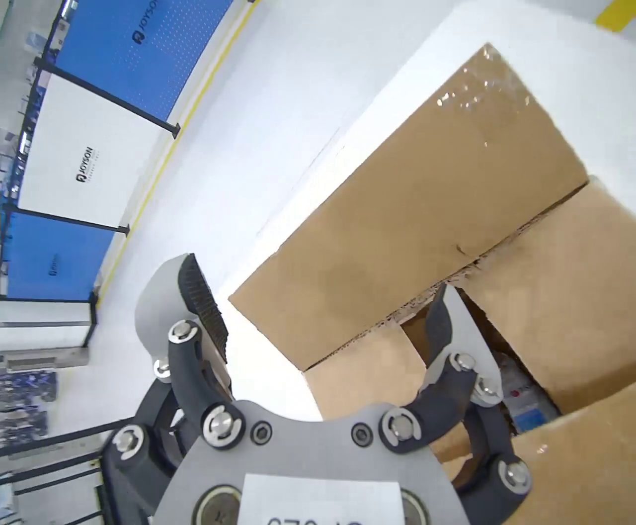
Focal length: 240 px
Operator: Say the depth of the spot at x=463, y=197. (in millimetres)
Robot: 183mm
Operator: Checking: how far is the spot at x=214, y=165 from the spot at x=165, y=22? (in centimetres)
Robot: 122.4cm
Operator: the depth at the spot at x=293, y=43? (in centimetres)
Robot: 152.8cm
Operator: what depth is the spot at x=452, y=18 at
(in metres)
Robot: 0.370m
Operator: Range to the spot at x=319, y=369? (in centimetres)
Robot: 26.0cm
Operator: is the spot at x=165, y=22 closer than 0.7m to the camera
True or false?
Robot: false
